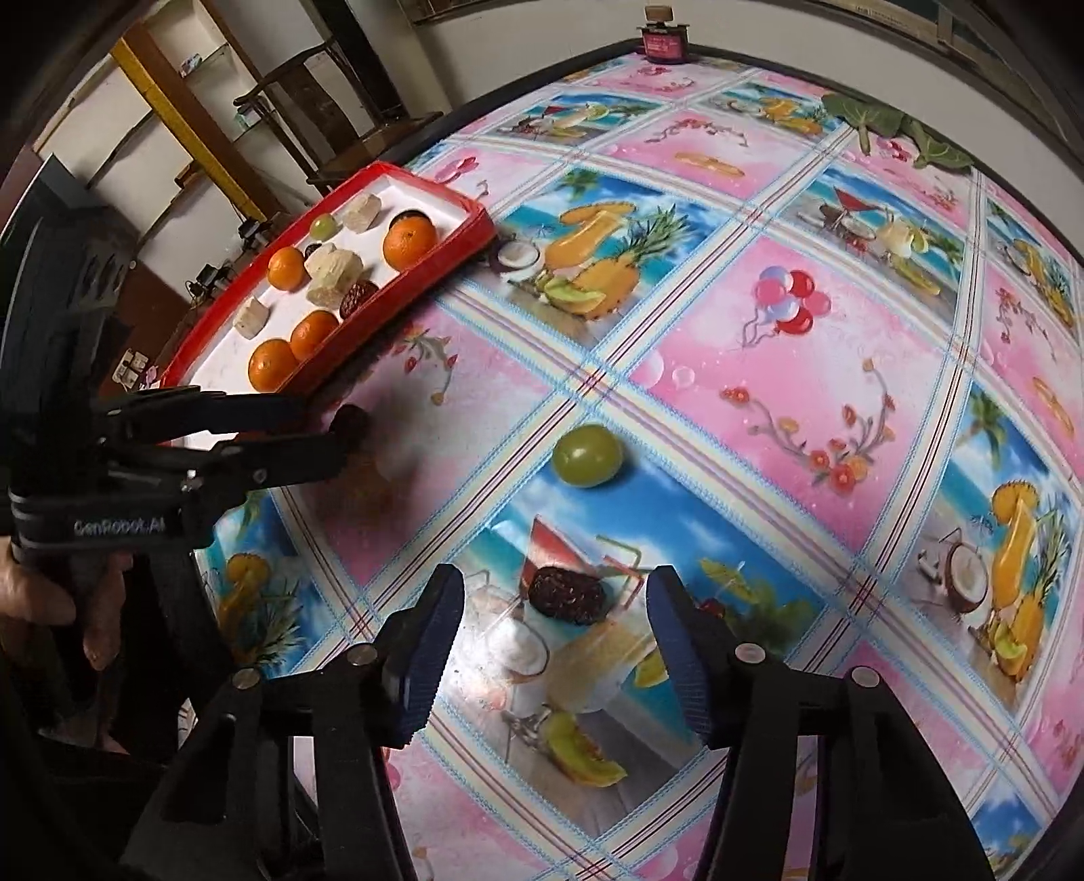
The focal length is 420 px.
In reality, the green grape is 1.0 inches wide.
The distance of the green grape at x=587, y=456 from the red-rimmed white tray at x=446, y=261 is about 5.8 inches.
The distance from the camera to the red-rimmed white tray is 8.3 inches.
